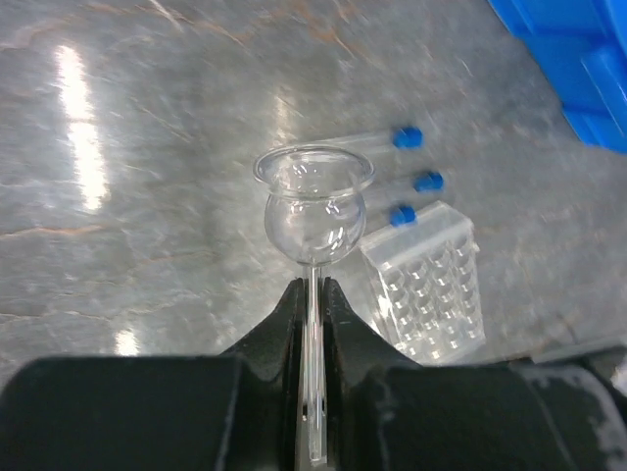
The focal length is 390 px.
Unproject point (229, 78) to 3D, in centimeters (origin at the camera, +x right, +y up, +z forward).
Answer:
(-4.9, 8.6, 20.8)

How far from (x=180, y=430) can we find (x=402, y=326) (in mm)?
288

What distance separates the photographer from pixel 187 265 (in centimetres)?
25.1

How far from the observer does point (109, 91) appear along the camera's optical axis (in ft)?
0.631

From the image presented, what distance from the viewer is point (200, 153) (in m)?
0.221

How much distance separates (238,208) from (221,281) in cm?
5.5

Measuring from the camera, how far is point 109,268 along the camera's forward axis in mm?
234

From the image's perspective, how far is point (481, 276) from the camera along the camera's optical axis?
0.355 metres

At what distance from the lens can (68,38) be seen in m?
0.178

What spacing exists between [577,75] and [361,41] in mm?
141

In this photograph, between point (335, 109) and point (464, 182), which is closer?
point (335, 109)

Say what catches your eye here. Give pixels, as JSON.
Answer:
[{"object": "clear glass funnel", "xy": [313, 202]}, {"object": "clear tube rack", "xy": [431, 286]}]

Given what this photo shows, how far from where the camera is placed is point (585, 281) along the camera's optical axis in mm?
419

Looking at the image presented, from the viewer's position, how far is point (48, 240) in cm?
21.5

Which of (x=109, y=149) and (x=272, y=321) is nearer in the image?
(x=272, y=321)

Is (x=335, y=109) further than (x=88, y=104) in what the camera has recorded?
Yes

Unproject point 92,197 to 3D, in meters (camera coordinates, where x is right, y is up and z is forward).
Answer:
(-0.126, 0.022, 0.213)

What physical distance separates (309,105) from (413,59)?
7.3cm
